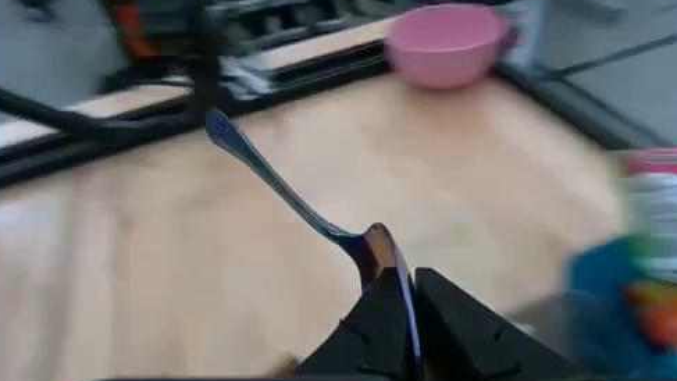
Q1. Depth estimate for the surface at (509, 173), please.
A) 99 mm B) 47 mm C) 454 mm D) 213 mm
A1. C)

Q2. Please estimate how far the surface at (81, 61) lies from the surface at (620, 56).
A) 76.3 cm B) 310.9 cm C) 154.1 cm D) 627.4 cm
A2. B)

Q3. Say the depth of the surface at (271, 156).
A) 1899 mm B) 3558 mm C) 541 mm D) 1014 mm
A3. C)

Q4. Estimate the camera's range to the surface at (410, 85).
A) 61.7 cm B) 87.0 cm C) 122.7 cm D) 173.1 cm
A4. A)

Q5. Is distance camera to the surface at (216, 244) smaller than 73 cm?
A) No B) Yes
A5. B)

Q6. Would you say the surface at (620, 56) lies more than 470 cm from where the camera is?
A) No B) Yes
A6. A)

